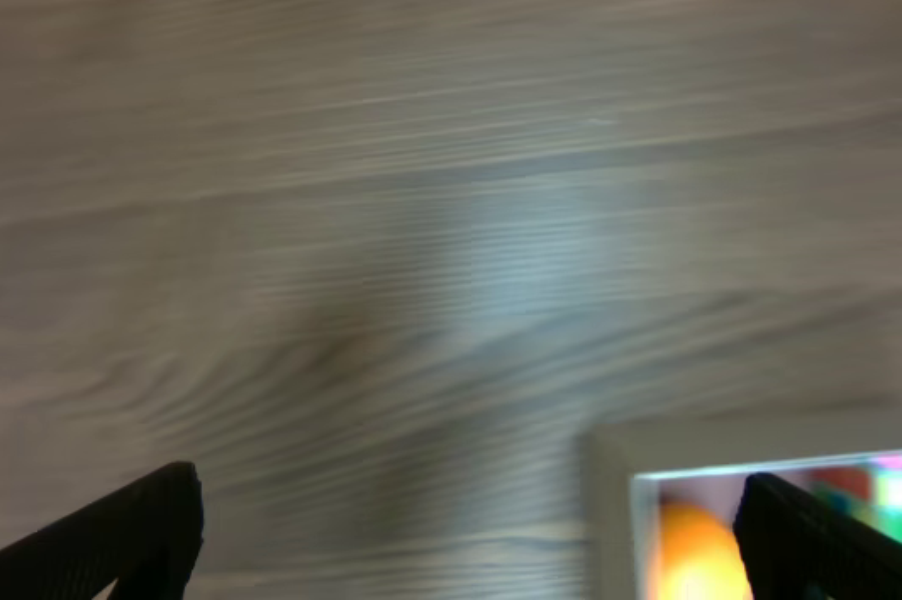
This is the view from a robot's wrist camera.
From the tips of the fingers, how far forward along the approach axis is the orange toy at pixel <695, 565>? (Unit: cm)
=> 10.8cm
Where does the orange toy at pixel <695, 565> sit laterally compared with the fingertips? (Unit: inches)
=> right 4.2in
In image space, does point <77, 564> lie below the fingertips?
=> yes
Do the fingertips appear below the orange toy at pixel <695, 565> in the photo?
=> no
